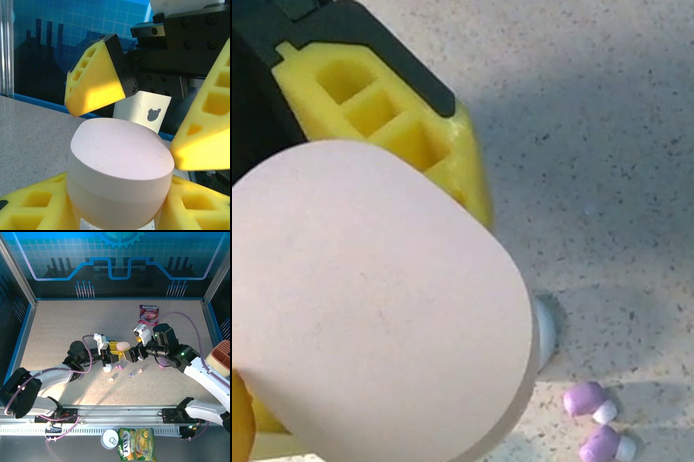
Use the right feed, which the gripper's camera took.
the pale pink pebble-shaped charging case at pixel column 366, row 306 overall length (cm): 5.8
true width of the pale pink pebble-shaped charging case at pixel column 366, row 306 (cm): 4.0
